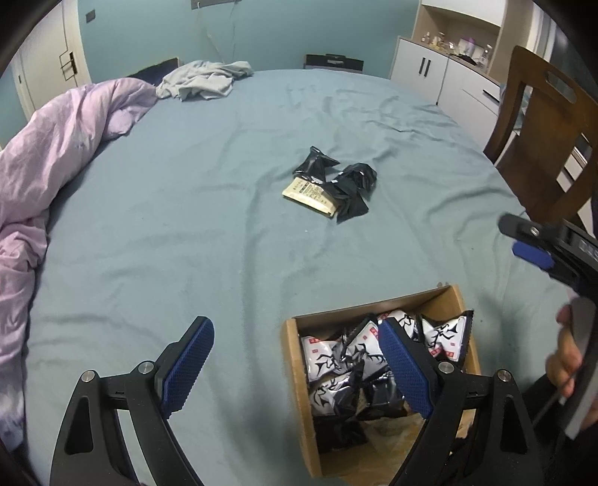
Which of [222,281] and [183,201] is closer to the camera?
[222,281]

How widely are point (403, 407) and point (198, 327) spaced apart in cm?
18.9

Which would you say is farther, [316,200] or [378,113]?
[378,113]

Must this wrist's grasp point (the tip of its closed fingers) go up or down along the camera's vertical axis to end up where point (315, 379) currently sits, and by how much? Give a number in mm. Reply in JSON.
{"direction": "down", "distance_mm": 74}

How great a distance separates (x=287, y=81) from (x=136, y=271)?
27.71 inches

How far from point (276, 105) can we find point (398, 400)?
61.0 cm

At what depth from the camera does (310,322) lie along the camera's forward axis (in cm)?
18.3

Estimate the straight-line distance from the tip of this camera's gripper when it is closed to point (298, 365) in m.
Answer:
0.043

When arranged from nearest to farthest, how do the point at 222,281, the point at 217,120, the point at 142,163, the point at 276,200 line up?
1. the point at 222,281
2. the point at 276,200
3. the point at 142,163
4. the point at 217,120

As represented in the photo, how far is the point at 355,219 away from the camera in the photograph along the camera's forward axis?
311 millimetres

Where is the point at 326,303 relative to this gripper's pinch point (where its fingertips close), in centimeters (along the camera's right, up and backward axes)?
(3.3, -1.8, -11.9)

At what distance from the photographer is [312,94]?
536 mm

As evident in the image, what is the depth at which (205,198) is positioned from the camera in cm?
31.3

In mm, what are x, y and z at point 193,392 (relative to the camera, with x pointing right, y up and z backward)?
(-106, -139, -188)

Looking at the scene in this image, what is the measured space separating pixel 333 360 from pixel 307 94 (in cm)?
64.6

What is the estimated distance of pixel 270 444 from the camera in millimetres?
169

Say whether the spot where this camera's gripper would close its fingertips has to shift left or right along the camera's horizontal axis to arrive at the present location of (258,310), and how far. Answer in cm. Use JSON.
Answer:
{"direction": "left", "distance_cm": 4.1}

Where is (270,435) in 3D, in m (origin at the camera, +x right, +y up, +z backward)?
(-0.026, -0.176, -0.174)

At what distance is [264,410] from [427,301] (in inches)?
8.10

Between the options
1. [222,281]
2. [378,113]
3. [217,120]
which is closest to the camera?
[222,281]

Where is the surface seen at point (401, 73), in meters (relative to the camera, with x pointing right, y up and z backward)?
(0.815, 1.417, -1.237)

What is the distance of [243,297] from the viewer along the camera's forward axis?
0.802ft

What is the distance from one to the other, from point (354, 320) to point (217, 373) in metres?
0.147

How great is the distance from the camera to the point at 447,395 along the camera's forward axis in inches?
2.10

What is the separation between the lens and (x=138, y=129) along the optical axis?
438mm

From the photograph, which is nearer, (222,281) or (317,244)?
(222,281)

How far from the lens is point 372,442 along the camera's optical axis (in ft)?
0.512
